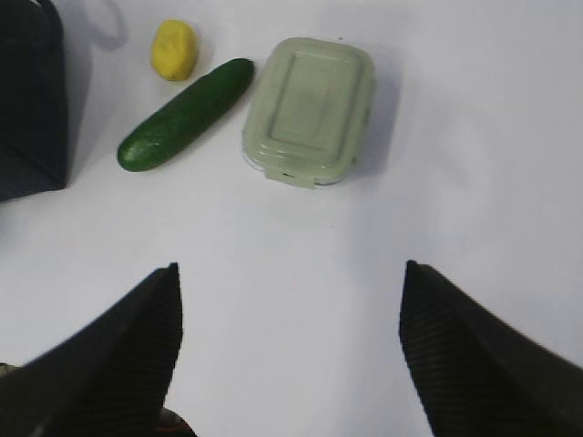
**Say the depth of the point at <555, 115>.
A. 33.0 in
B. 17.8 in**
B

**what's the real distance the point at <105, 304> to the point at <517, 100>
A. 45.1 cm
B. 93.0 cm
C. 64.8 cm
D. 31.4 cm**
A

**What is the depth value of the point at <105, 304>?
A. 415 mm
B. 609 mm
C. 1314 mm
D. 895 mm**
A

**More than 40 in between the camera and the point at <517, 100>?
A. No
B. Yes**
A

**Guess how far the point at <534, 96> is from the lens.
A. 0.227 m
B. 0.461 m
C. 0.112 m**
B

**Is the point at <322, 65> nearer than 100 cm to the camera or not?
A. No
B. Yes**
B

